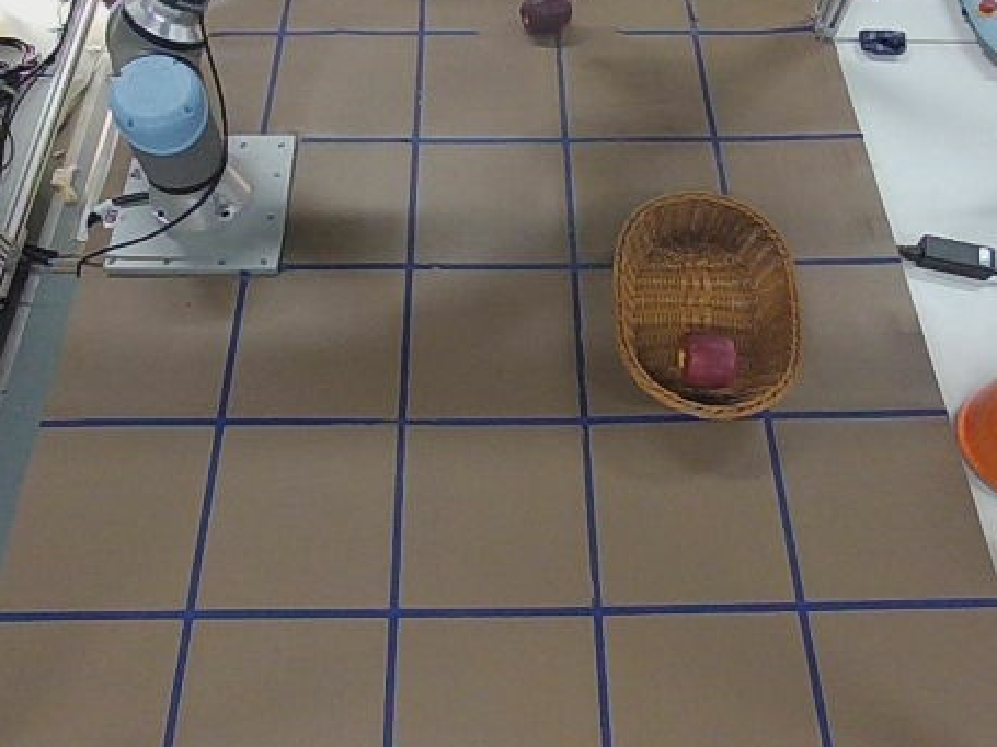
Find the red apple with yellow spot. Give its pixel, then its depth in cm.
(706, 362), 100.8 cm
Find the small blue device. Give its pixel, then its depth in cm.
(871, 40), 149.4 cm
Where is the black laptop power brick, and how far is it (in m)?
(967, 259), 1.249 m
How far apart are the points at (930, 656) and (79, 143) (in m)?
2.35
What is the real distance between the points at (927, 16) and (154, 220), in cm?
144.3
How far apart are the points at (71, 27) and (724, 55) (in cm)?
191.3
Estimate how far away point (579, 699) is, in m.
0.90
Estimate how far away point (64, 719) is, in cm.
89.0
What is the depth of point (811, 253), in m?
1.19
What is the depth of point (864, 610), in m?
0.94
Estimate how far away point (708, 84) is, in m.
1.35
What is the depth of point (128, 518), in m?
1.00
